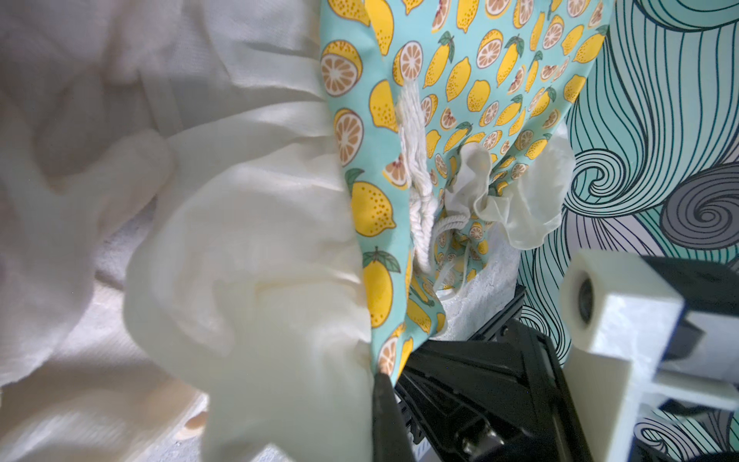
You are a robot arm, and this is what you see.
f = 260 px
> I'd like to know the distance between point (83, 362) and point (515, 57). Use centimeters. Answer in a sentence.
A string stretched from point (83, 362) to point (515, 57) would measure 32.8 cm.
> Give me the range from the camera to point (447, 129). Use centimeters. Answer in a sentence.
From the viewpoint of this photo, point (447, 129) is 22.1 cm away.
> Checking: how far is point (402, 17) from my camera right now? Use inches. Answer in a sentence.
Point (402, 17) appears at a camera distance of 5.5 in.
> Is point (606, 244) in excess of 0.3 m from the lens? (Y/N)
Y.
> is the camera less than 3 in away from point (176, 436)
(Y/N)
N.
